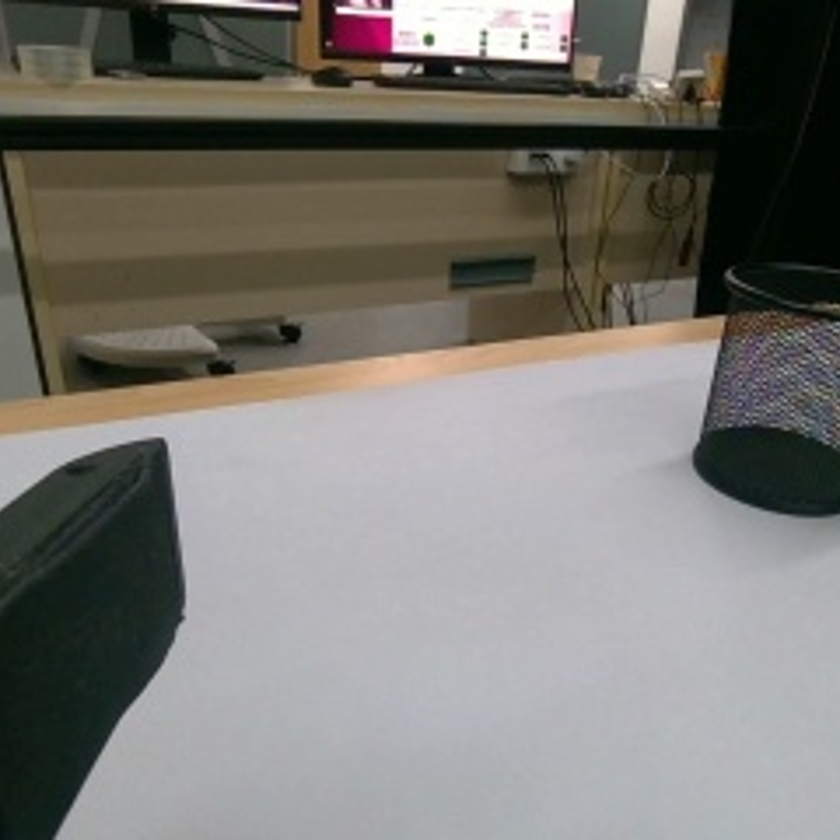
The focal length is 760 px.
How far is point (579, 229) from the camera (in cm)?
172.6
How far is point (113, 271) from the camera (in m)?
1.354
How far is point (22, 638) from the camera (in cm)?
6.2
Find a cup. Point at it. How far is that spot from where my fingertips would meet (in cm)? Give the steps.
Where the fingertips would meet: pixel (521, 470), depth ~ 11.4 cm
Cup: pixel (824, 323), depth ~ 31.4 cm
Ahead = object depth - fingertip depth = 31.4 - 11.4 = 20.0 cm
Right of the fingertips ~ 14.3 cm
Down from the fingertips ~ -4.7 cm
Straight-line distance = sqrt(ahead**2 + right**2 + down**2) = sqrt(20.0**2 + 14.3**2 + (-4.7)**2) = 25.0 cm
